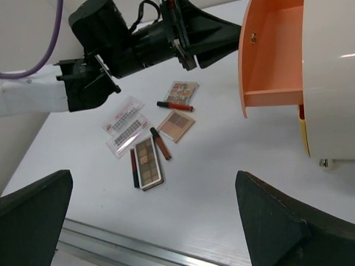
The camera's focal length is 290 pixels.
**Question:** Along the approach direction, how far must the gripper still advance to reach the white cylinder seen at x=348, y=62?
**Answer:** around 161 millimeters

**Question:** Left or right of the claw is the white cylinder seen at x=348, y=62?
**Answer:** right

